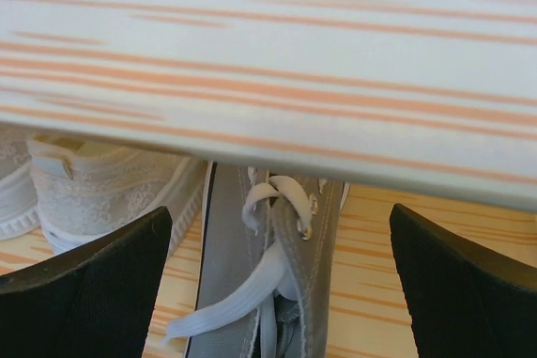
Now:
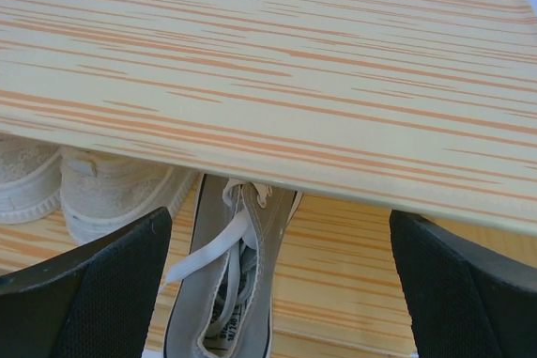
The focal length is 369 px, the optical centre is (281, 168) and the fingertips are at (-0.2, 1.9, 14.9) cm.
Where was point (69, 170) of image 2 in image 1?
[38, 171]
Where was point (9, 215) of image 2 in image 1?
out of view
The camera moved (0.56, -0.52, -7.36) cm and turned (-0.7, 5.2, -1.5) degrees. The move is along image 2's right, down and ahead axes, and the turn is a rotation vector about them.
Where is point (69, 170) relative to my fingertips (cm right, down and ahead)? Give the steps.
Match in image 1: (38, 171)
Lens distortion: small
With the camera's turn undone = (38, 171) rotated by (0.7, -5.2, 1.5) degrees = (-13, 159)
Parallax in x = -13 - 69 = -82 px
Pixels from centre = -13 - 281 = -294 px
Depth = (focal length * move right - pixels from centre * move ahead) / parallax = (369 * 0.56 - (-294) * (-7.36)) / (-82) = (206.64 - 2163.84) / (-82) = -1957.2 / (-82) = 23.9 cm
Right of the camera = (x - centre x) * depth / focal length = (69 - 281) * 23.9 / 369 = -13.7 cm
Down from the camera = (y - centre y) * depth / focal length = (170 - 168) * 23.9 / 369 = 0.1 cm
Offset = (right, down, depth) - fingertips = (-13.7, 0.1, 23.9) - (-0.2, 1.9, 14.9) = (-13.5, -1.8, 9.0) cm
Between the fingers? no
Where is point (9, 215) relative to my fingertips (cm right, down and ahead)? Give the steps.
Match in image 1: out of view, so can't triangulate
Depth ≈ 28.1 cm
Right of the camera ≈ -21.0 cm
Down from the camera ≈ 3.7 cm
Offset = (right, down, depth) - fingertips = (-21.0, 3.7, 28.1) - (-0.2, 1.9, 14.9) = (-20.8, 1.8, 13.2) cm
Between the fingers? no
